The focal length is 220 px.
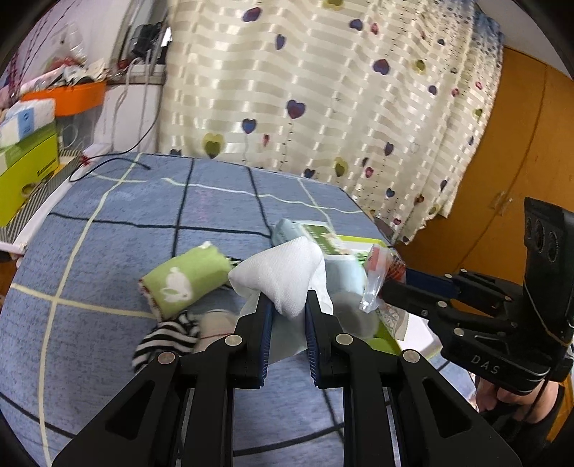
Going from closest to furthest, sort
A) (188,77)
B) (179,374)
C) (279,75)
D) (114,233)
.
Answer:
(179,374) < (114,233) < (188,77) < (279,75)

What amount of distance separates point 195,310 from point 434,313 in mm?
239

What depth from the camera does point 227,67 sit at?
439mm

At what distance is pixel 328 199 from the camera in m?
0.635

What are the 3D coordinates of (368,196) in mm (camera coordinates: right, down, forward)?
(392, -211, 977)

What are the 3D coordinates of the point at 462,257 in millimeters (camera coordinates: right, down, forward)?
(875, 83, 833)

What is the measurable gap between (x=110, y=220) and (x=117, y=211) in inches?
0.99

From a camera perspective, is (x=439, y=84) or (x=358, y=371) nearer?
(x=358, y=371)

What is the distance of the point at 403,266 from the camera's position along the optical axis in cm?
15.9

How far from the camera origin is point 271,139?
66.4cm

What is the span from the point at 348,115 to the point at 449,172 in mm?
589

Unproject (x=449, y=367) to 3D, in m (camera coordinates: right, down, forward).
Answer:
(0.309, 0.237, 0.277)

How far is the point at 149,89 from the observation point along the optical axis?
450 millimetres

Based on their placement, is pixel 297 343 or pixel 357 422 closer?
pixel 357 422

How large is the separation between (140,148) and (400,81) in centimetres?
88.4

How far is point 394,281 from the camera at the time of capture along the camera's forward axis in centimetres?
14.6

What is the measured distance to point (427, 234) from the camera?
3.350 feet

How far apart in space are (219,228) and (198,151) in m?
0.342

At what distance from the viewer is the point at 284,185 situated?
0.595 m

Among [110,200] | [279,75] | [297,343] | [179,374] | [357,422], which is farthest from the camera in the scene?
[279,75]

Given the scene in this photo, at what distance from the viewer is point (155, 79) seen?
44.1 cm

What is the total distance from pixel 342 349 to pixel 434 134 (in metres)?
1.018

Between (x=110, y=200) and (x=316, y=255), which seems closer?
(x=316, y=255)
